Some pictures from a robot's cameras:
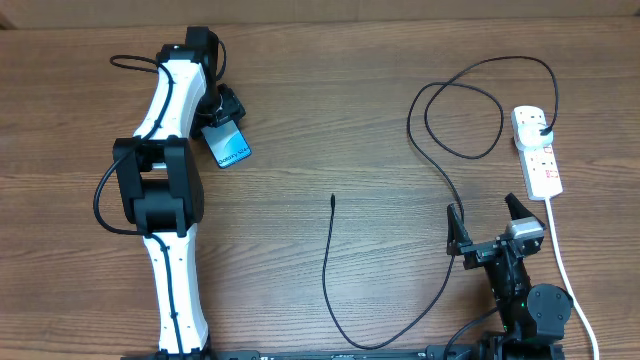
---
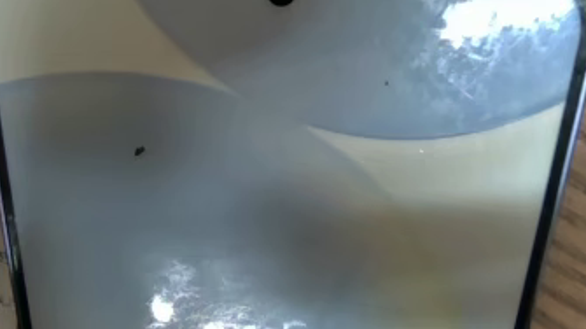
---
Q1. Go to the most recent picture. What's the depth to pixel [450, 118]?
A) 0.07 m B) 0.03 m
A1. A

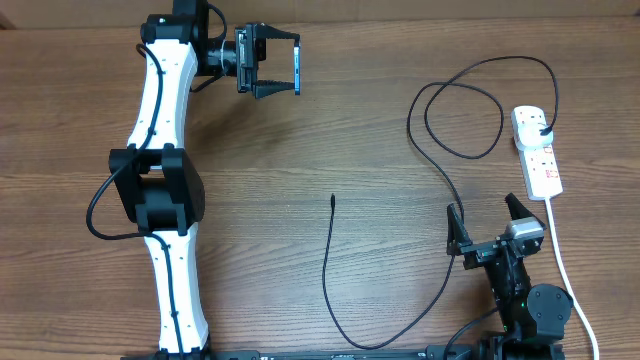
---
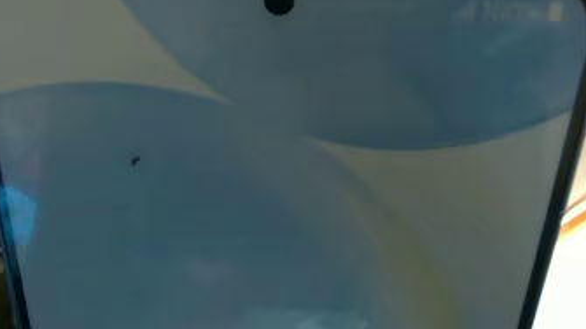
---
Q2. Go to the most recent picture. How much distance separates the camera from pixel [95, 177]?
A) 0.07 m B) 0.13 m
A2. A

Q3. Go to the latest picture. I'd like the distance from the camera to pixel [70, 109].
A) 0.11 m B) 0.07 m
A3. B

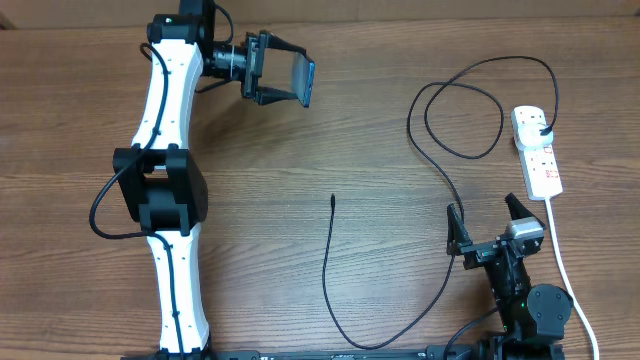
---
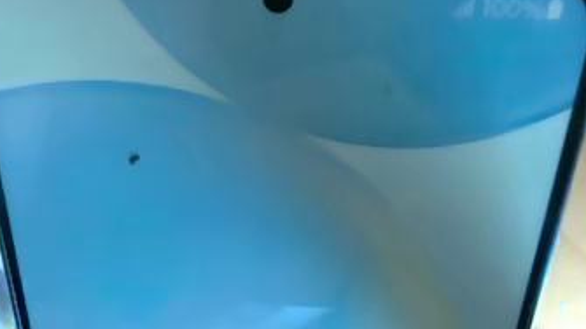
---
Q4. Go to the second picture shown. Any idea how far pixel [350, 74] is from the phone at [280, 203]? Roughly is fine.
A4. 0.02 m.

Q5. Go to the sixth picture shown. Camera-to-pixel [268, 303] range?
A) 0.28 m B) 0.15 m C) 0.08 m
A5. C

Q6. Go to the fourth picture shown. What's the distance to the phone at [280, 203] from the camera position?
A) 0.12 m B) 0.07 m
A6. B

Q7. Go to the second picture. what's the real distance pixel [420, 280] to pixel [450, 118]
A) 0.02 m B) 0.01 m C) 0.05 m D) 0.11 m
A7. A

